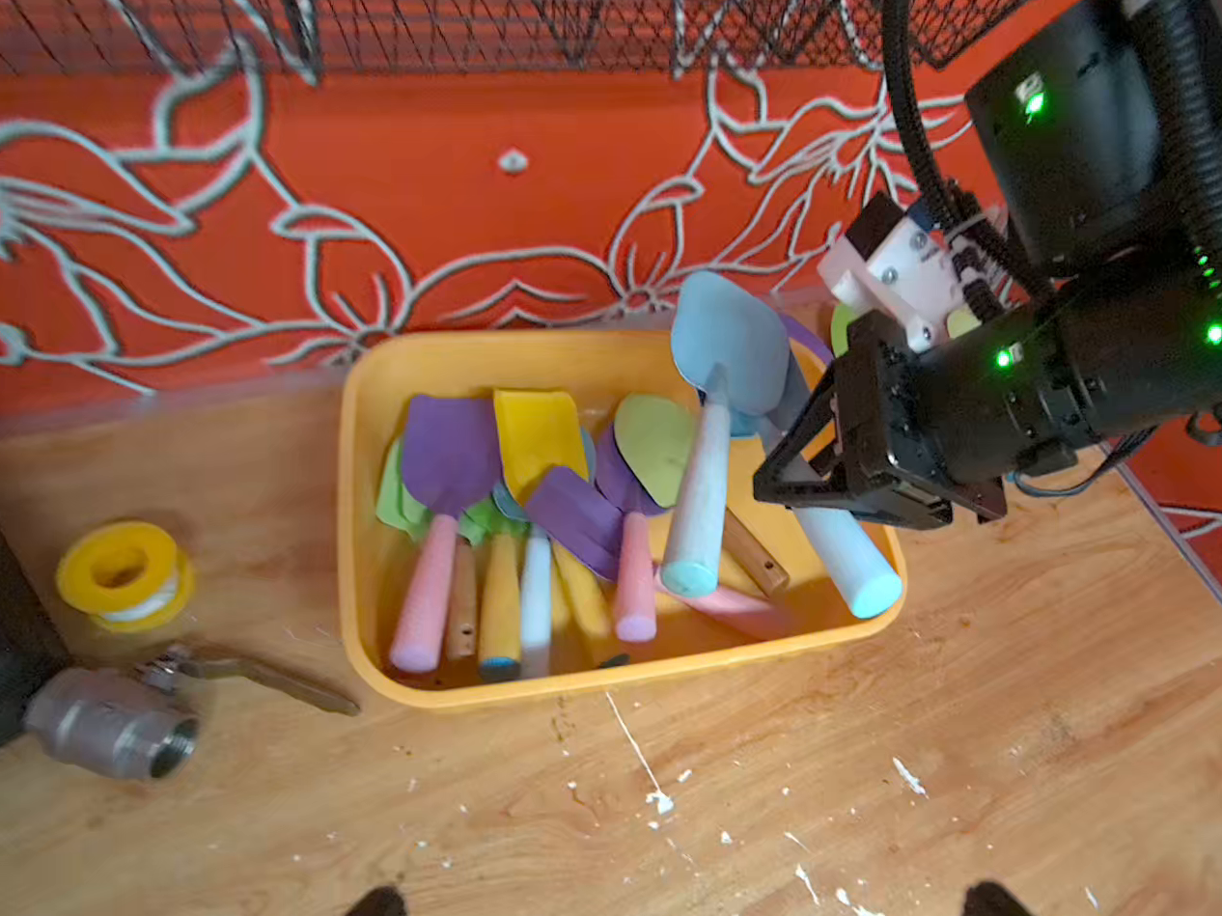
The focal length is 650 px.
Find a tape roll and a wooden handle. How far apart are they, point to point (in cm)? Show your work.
Tape roll: at (124, 570), depth: about 39.2 cm
Wooden handle: at (459, 634), depth: about 39.0 cm
Offset across the image: about 20.7 cm
Depth offset = 39.2 - 39.0 = 0.2 cm
Distance = sqrt(offset across the image^2 + depth offset^2) = sqrt(20.7^2 + 0.2^2) = 20.7 cm
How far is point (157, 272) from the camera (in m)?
0.418
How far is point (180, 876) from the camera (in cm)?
33.9
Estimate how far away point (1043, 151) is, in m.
0.214
